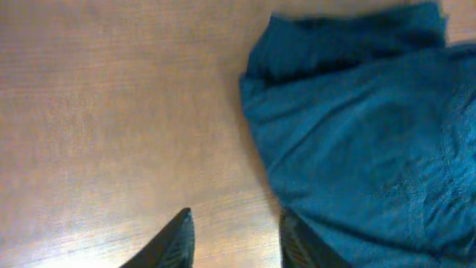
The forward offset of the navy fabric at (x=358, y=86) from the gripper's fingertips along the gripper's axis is 19.6 centimetres.
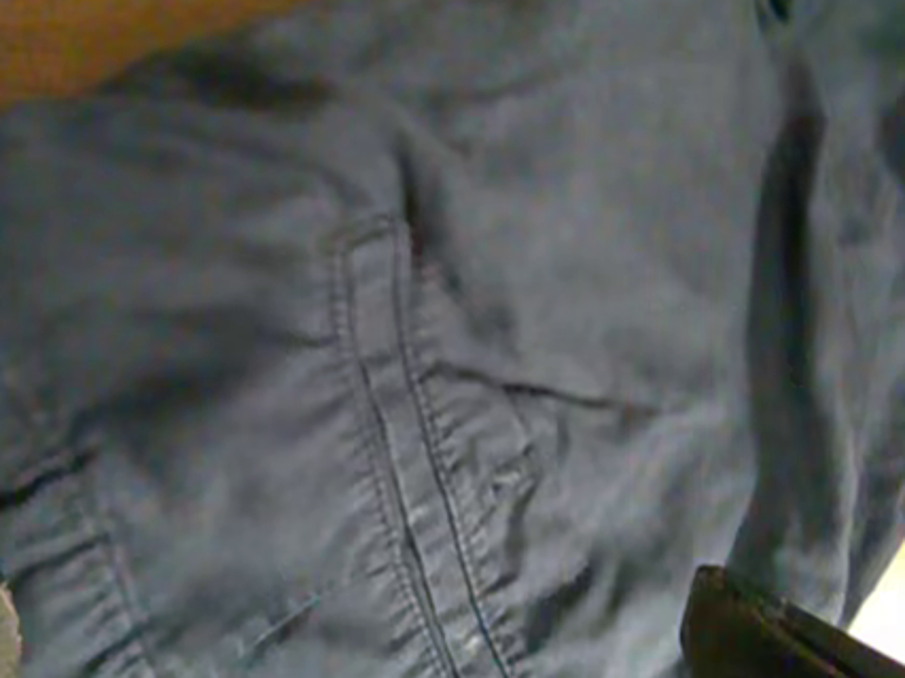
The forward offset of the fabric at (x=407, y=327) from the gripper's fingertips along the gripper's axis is 8.0 centimetres.
